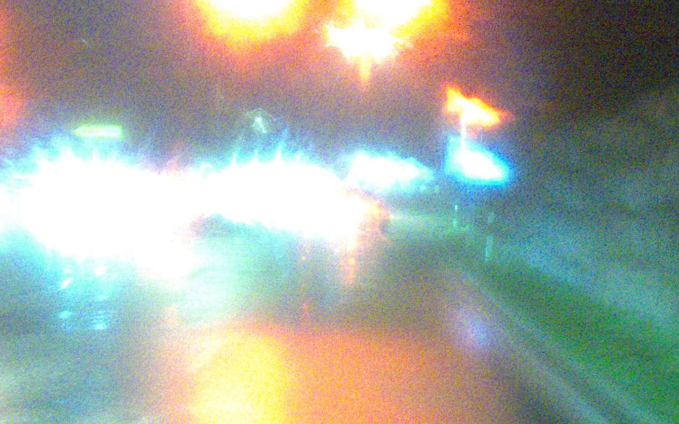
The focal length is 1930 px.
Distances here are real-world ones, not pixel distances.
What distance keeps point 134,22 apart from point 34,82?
132 inches

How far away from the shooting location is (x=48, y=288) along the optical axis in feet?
183

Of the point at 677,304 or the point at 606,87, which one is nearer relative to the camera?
the point at 677,304

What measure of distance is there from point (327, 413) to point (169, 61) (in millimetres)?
43582

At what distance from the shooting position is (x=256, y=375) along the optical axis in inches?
616

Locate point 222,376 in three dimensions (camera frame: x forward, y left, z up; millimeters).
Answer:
(15602, 947, -1321)

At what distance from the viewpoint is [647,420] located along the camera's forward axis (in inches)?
512

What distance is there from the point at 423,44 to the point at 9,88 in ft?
48.3

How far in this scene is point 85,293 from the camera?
55.8m

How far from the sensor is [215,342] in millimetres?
18509

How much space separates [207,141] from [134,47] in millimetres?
3406

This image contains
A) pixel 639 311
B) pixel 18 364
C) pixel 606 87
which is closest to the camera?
pixel 18 364

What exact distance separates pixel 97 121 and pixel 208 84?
133 inches

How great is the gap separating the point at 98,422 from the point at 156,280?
44.0 m

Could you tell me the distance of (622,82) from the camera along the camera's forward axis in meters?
50.5

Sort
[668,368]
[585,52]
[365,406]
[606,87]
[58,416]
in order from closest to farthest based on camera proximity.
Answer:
[58,416] < [365,406] < [668,368] < [606,87] < [585,52]

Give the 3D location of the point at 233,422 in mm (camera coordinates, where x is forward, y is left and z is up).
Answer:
(12677, 698, -1373)

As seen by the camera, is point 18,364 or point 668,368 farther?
point 18,364

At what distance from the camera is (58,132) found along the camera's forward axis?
55909 millimetres

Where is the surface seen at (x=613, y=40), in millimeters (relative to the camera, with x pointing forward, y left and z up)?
(51129, -7279, 4534)

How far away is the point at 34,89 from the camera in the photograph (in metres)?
55.7

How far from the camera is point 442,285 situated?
4652cm

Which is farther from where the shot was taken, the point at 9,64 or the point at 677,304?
the point at 9,64
